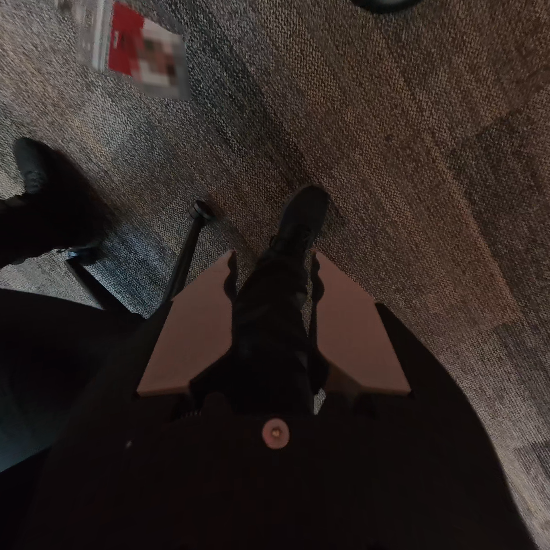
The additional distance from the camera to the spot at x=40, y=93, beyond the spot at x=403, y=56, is 9.4 cm.
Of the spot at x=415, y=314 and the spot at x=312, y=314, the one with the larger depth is the spot at x=415, y=314.
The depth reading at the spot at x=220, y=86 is 53.6 cm.
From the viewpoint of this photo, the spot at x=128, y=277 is 73.1 cm away.
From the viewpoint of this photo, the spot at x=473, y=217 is 56.9 cm away.
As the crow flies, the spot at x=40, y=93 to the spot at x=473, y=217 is 112.1 cm.
